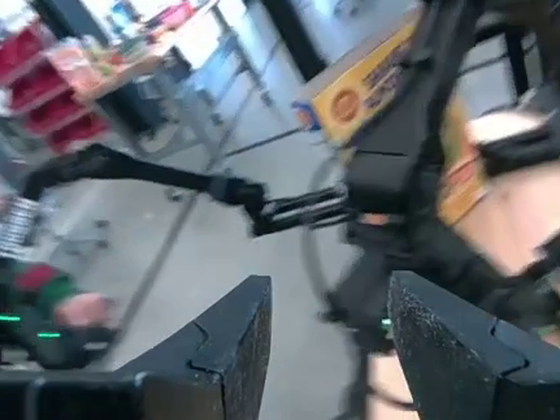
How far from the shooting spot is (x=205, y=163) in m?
3.375

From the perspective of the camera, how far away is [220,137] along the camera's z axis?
3.591 meters

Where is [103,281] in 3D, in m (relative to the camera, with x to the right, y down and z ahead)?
(-1.194, 0.485, 2.897)

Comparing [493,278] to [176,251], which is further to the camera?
[176,251]

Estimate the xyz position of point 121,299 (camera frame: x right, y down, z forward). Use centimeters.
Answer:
(-97.0, 55.1, 262.1)

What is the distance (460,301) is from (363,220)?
0.897ft

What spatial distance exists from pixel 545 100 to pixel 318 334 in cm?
125.4

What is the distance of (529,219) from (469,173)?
105 mm

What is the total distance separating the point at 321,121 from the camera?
0.484 m

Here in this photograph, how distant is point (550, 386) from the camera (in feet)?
0.159

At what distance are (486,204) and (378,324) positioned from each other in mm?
424

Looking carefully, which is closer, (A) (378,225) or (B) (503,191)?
(A) (378,225)

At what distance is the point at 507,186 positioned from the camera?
0.653 m

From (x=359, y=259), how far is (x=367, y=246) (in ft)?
0.043

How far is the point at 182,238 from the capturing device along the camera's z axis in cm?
281.4

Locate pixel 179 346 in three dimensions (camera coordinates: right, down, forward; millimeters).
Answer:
(-16, 21, 67)

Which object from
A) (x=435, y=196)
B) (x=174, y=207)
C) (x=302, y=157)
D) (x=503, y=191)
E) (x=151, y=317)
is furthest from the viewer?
(x=174, y=207)

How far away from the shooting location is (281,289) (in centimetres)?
201.1

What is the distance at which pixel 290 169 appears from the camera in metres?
2.705

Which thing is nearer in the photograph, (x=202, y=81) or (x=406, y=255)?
(x=406, y=255)

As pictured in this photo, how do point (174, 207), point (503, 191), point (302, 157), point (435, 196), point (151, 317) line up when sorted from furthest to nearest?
1. point (174, 207)
2. point (302, 157)
3. point (151, 317)
4. point (503, 191)
5. point (435, 196)

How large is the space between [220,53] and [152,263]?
5.713 feet

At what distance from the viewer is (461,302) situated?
0.270 ft
